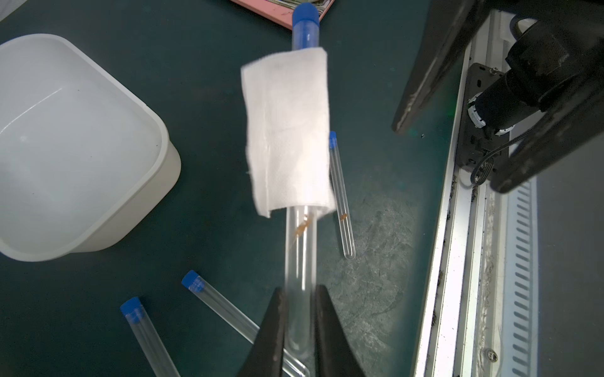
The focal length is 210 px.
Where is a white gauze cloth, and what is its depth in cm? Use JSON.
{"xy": [284, 80], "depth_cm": 9.4}
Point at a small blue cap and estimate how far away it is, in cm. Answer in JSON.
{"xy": [305, 12], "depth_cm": 10.5}
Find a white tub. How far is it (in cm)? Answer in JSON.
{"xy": [91, 159], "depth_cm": 26.9}
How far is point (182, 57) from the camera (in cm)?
33.4
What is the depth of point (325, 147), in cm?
9.2
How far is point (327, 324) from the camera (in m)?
0.071
